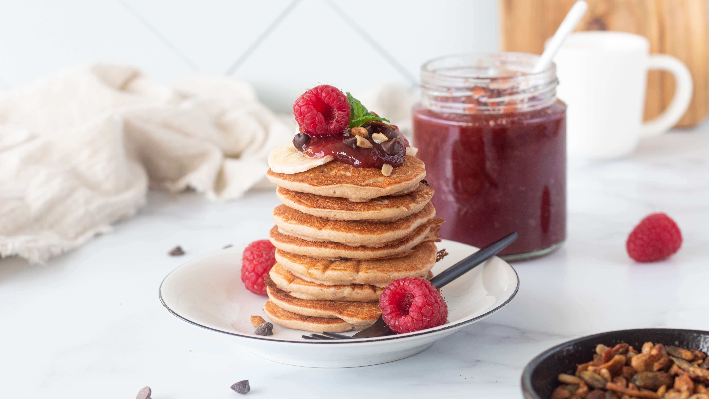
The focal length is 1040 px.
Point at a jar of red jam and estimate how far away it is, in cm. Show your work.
Position in the image: (494, 150)
Opposite edges: (469, 55), (524, 258)
Apparent span = √((524 − 469)² + (258 − 55)²) = 210 px
Physical span ≈ 10.9 cm
Depth = focal length × physical span ÷ apparent span = 1040 × 10.9 ÷ 210 = 54.0 cm
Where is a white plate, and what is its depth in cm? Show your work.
Position in the image: (235, 305)
Opposite edges: (167, 308), (510, 299)
Apparent span = √((510 − 167)² + (308 − 299)²) = 343 px
Physical span ≈ 15.4 cm
Depth = focal length × physical span ÷ apparent span = 1040 × 15.4 ÷ 343 = 46.7 cm
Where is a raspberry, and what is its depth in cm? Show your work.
Position in the image: (413, 305)
Opposite edges: (379, 301), (447, 309)
Apparent span = √((447 − 379)² + (309 − 301)²) = 68 px
Physical span ≈ 2.9 cm
Depth = focal length × physical span ÷ apparent span = 1040 × 2.9 ÷ 68 = 44.4 cm
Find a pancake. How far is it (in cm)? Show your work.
Position in the image: (349, 249)
Opposite edges: (276, 246), (437, 239)
Apparent span = √((437 − 276)² + (246 − 239)²) = 161 px
Physical span ≈ 7.0 cm
Depth = focal length × physical span ÷ apparent span = 1040 × 7.0 ÷ 161 = 45.2 cm
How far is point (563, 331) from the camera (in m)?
0.471
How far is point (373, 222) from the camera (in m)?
0.449
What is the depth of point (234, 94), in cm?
79.8
